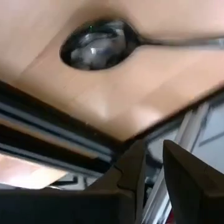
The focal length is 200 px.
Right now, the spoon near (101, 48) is 0.094 meters from the gripper tips.
